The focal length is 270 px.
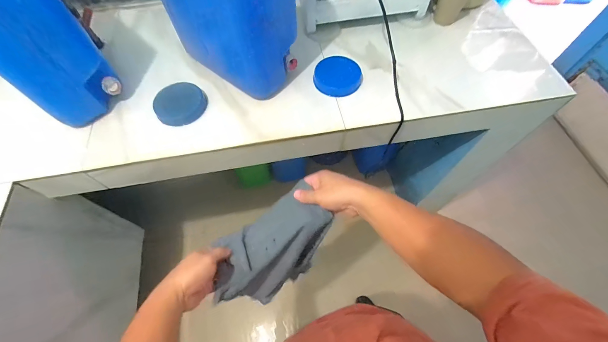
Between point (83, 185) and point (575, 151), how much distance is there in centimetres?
219.7

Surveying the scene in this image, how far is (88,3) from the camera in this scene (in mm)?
841

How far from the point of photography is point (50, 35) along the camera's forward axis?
507 millimetres

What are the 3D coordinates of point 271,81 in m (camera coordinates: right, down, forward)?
(-0.076, -0.205, 0.628)

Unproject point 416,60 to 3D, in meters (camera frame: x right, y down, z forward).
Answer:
(0.293, -0.288, 0.710)

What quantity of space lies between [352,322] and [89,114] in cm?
72.7

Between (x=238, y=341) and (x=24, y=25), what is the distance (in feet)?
4.78

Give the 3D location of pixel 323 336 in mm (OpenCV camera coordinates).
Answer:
(28, 234, 387)

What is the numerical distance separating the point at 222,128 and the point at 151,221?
0.68m

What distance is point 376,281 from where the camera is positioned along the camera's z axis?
1397 millimetres

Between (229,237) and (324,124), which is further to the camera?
(324,124)

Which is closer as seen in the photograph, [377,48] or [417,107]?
[417,107]

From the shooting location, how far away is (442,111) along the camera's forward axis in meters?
0.65

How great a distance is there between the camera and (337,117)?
65.5 centimetres

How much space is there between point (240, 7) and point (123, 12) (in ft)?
2.10

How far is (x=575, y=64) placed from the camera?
160.3cm

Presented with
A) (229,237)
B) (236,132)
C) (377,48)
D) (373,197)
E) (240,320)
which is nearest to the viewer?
(373,197)

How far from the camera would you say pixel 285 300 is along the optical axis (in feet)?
4.85

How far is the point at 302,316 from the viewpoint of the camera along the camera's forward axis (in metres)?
1.47

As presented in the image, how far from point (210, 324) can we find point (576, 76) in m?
2.44

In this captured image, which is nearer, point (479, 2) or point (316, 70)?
point (316, 70)

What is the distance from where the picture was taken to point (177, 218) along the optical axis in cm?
121.5

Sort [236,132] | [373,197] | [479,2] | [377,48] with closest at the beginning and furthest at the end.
[373,197] → [236,132] → [377,48] → [479,2]
